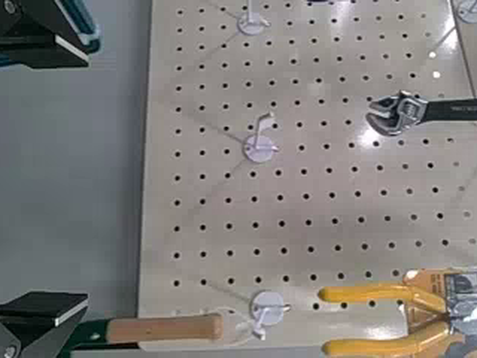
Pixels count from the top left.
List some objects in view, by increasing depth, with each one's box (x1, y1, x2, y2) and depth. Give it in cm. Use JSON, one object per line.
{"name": "wooden handled tool", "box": [60, 313, 224, 357], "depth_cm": 24.6}
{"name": "white pegboard hook", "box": [250, 291, 291, 340], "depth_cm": 32.9}
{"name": "white pegboard hook", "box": [243, 112, 279, 163], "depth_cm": 37.2}
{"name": "white pegboard hook", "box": [237, 0, 271, 36], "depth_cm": 41.9}

